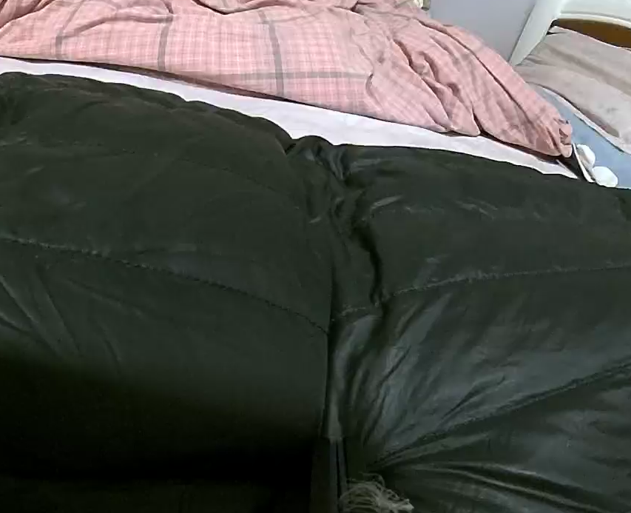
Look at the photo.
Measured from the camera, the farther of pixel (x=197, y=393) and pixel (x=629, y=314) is pixel (x=629, y=314).
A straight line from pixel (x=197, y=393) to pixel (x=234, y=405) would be 0.9 cm long.
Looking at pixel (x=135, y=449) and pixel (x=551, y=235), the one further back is pixel (x=551, y=235).
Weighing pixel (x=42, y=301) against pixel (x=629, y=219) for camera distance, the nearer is pixel (x=42, y=301).
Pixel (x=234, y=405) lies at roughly 9.5 cm from the camera.
